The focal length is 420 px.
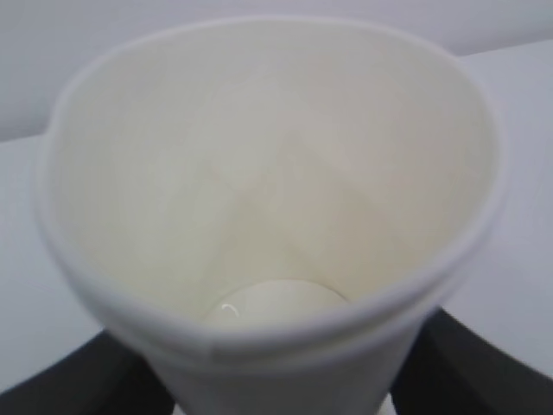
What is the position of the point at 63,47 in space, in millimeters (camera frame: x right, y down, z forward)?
(-141, -97, 284)

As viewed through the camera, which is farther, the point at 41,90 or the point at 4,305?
the point at 41,90

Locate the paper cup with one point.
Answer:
(260, 173)

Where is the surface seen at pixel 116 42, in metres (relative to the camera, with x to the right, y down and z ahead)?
(-0.108, -0.101, 0.288)

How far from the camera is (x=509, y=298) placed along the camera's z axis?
16.6 centimetres

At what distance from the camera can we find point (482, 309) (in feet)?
0.536

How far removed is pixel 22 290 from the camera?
0.609ft

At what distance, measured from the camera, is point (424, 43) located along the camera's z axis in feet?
1.126

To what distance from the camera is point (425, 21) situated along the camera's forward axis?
33.5 cm

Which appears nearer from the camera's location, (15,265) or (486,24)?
(15,265)

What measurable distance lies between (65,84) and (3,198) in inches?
3.86

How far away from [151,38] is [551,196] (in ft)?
0.847

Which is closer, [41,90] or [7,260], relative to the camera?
[7,260]

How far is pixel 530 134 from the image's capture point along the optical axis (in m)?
0.256

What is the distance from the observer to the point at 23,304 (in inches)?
7.05

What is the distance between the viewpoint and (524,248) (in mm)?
186

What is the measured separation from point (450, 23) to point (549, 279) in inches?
9.52

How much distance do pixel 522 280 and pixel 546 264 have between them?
1.6 centimetres
